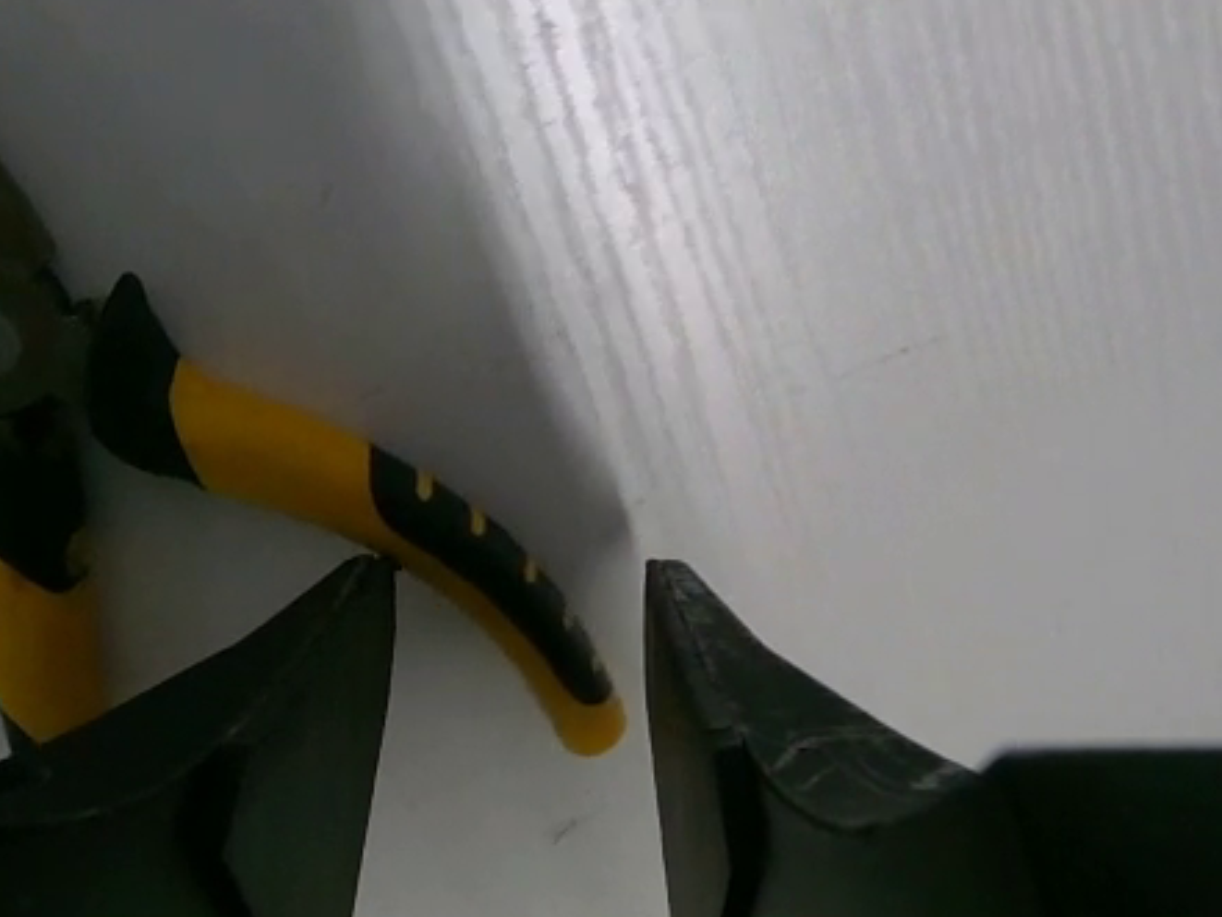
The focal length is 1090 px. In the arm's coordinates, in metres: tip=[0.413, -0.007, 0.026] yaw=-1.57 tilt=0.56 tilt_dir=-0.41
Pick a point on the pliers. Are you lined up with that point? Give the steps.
Pliers: pixel (23, 367)
Where the gripper would land: (510, 573)
Error right in the picture ≈ -0.058 m
Error up in the picture ≈ 0.034 m
Picture right, in the arm's axes = (cos(yaw), sin(yaw)) = (cos(-1.57), sin(-1.57)) = (0.001, -1.000)
Picture up, in the arm's axes = (-sin(yaw), cos(yaw)) = (1.000, 0.001)
Move = error right * picture right + error up * picture up = -0.058 * (0.001, -1.000) + 0.034 * (1.000, 0.001) = (0.034, 0.058) m
Target = tip + move = (0.413, -0.007) + (0.034, 0.058) = (0.447, 0.051) m
Distance to move = sqrt(0.034^2 + 0.058^2) = 0.067 m
Lined up (within 0.02 m)? 0.067 >= 0.02, so no
